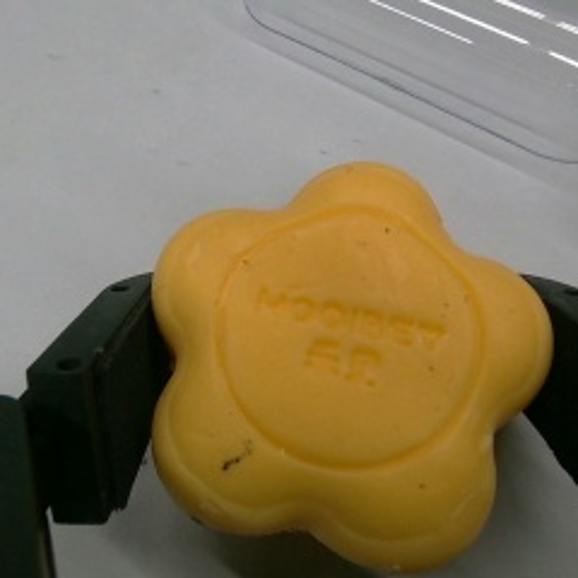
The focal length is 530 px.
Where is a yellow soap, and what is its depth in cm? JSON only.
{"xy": [360, 340], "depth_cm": 6.7}
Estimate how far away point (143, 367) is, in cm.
7.8
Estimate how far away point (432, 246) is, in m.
0.070
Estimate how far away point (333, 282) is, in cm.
6.8
